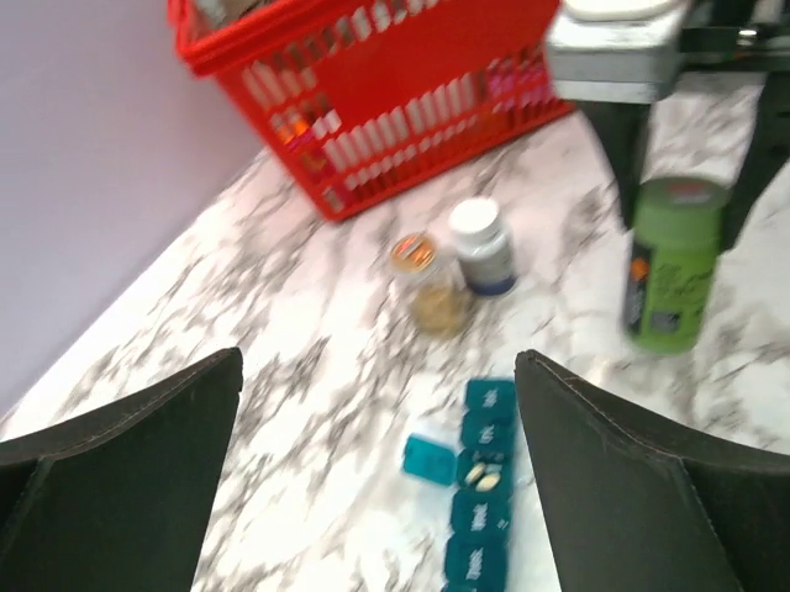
(1) In the real world, how wide is the white-capped bottle?
(1) 47 millimetres
(2) 23 millimetres
Solution: 1
(2) I'd like the distance from the camera to the white-capped bottle.
(1) 392 millimetres
(2) 631 millimetres
Solution: 1
(3) Looking at this picture, how long is the white-capped bottle?
(1) 89 millimetres
(2) 678 millimetres
(3) 175 millimetres
(4) 344 millimetres
Solution: 1
